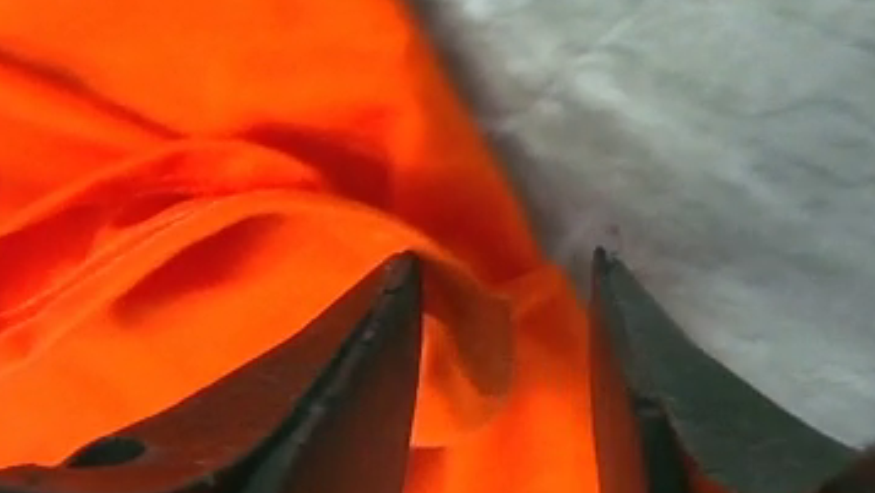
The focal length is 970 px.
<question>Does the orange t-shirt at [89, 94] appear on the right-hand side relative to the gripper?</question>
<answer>No</answer>
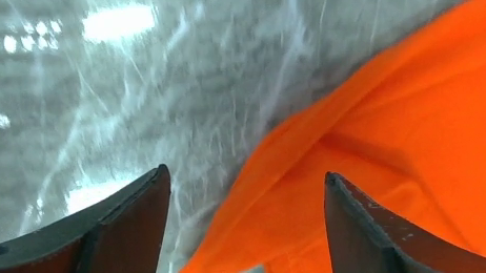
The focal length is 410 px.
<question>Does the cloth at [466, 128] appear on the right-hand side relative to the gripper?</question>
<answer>Yes</answer>
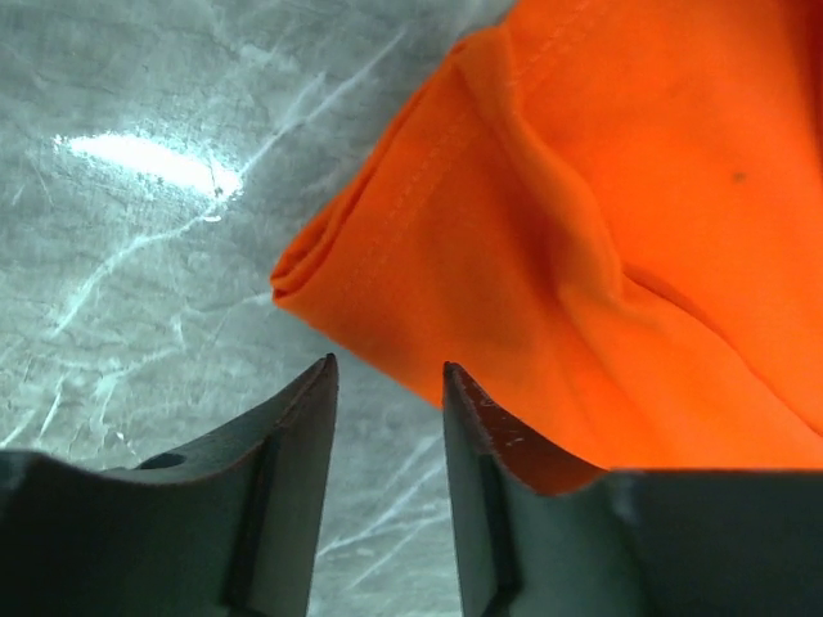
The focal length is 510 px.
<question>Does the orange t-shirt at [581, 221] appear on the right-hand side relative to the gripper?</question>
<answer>Yes</answer>
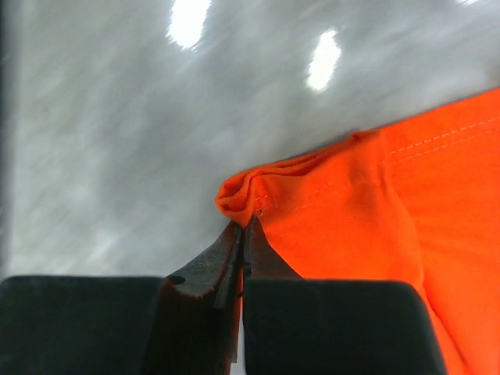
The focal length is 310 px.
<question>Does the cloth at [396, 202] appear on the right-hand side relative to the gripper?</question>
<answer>Yes</answer>
